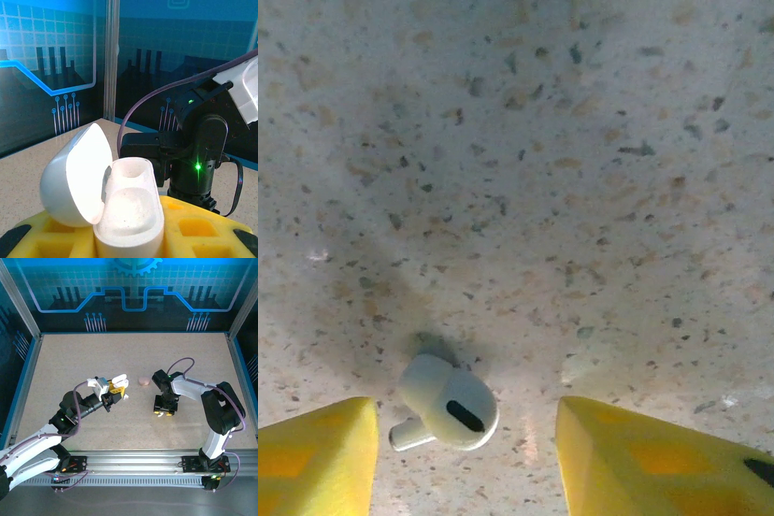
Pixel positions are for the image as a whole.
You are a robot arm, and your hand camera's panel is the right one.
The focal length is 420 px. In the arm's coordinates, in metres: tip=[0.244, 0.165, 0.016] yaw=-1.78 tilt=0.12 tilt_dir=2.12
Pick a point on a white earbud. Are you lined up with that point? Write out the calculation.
White earbud: at (448, 408)
Where the gripper would land: (466, 418)
Offset right in the picture ≈ -0.004 m
Offset up in the picture ≈ 0.008 m
Picture right, in the arm's axes = (cos(yaw), sin(yaw)) = (cos(-1.78), sin(-1.78)) = (-0.208, -0.978)
Picture up, in the arm's axes = (-sin(yaw), cos(yaw)) = (0.978, -0.208)
Move = offset right × picture right + offset up × picture up = -0.004 × (-0.208, -0.978) + 0.008 × (0.978, -0.208) = (0.009, 0.002) m
Goal = tip + move = (0.244, 0.165) + (0.009, 0.002) = (0.253, 0.167) m
Length of the move = √(0.009² + 0.002²) = 0.009 m
Lined up (within 0.02 m)? 0.009 < 0.02, so yes
